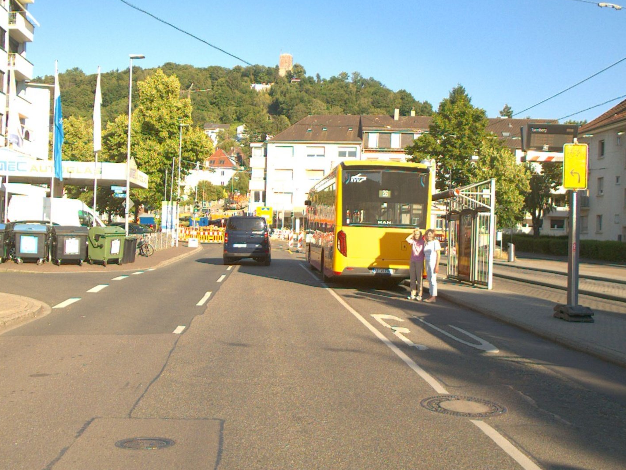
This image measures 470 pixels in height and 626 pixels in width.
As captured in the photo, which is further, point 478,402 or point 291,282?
point 291,282

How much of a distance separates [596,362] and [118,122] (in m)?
54.9

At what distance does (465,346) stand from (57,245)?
20301 mm

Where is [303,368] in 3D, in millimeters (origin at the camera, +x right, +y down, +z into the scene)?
(-114, 1452, 8153)

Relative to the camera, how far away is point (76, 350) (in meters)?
9.07

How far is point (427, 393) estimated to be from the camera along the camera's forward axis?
7.00 m

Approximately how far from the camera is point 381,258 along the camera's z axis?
18521 mm

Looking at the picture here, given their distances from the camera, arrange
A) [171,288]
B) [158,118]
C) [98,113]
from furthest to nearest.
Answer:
[158,118], [98,113], [171,288]

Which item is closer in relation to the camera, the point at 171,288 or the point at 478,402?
the point at 478,402

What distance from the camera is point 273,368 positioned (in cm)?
800

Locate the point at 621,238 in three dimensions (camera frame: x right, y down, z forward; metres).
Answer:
(23.92, 0.29, 56.69)

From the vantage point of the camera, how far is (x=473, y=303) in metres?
15.2

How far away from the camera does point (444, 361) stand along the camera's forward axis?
8.74 metres

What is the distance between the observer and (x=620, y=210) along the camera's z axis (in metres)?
57.1

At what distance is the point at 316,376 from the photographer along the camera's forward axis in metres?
7.69

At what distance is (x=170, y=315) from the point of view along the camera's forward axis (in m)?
12.9

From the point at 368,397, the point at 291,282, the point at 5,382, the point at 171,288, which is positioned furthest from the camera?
the point at 291,282

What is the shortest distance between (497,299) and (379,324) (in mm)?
4643

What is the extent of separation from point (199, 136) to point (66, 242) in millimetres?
34921

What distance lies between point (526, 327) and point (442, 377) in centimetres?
471

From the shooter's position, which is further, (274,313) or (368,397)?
(274,313)

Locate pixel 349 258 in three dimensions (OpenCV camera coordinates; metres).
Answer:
(0.96, 0.60, 18.86)

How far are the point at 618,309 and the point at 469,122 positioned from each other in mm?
42292
